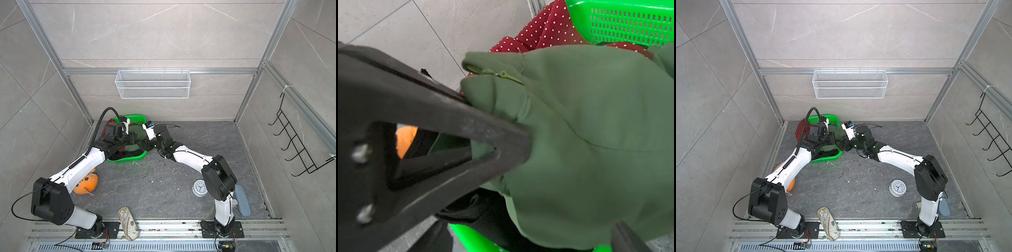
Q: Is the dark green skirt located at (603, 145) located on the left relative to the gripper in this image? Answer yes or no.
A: No.
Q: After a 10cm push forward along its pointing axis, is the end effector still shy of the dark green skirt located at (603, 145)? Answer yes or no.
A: No.
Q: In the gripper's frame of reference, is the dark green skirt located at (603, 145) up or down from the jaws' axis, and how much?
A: Up by 0.7cm.
